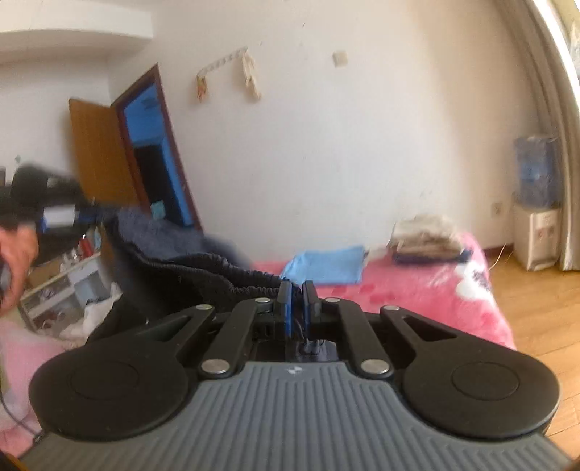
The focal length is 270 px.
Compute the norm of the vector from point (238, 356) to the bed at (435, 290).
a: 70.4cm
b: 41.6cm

a

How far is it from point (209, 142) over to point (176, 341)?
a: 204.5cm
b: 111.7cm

a

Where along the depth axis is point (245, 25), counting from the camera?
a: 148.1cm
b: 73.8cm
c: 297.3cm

a

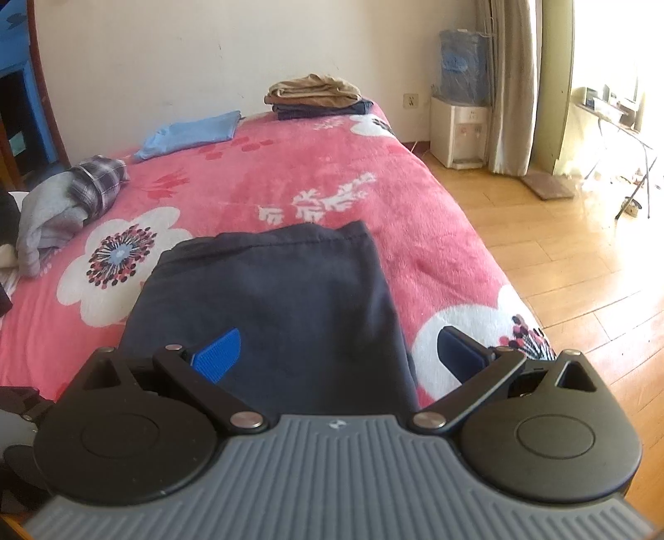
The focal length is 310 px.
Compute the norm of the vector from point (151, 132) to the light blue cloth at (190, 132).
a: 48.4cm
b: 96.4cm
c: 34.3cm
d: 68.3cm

b

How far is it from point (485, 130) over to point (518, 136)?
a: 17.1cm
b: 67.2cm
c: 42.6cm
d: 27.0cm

a

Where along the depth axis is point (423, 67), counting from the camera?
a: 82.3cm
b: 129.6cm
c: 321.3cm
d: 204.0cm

b

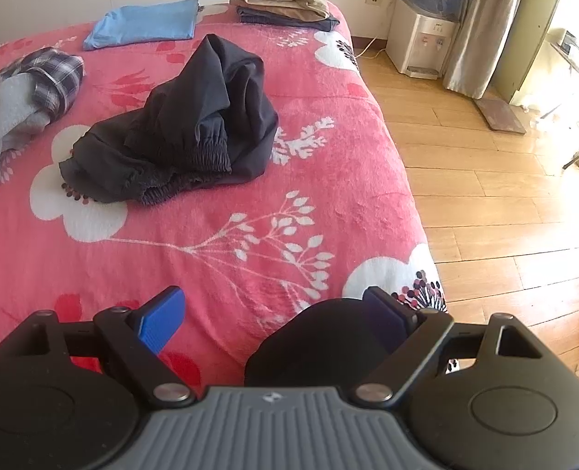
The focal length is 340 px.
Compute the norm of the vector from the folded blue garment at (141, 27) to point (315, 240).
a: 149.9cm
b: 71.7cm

b

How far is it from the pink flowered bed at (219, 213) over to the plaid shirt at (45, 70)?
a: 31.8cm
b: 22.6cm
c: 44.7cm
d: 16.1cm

c

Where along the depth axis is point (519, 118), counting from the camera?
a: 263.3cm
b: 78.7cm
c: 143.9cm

c

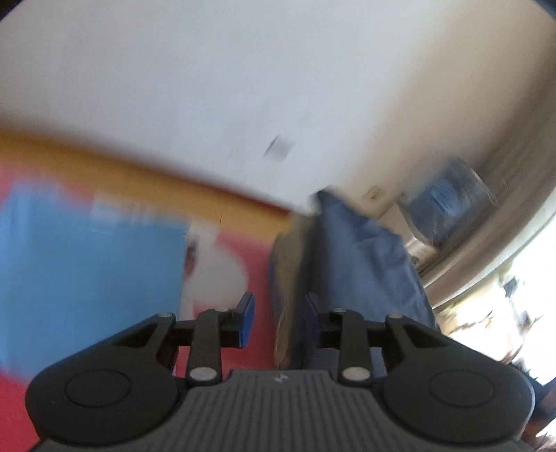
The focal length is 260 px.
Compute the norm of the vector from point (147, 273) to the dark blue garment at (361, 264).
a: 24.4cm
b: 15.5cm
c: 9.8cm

a

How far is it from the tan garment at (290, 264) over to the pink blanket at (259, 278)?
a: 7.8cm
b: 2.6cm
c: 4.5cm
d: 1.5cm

a

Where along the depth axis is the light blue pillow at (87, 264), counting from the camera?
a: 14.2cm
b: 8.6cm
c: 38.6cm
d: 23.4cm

d

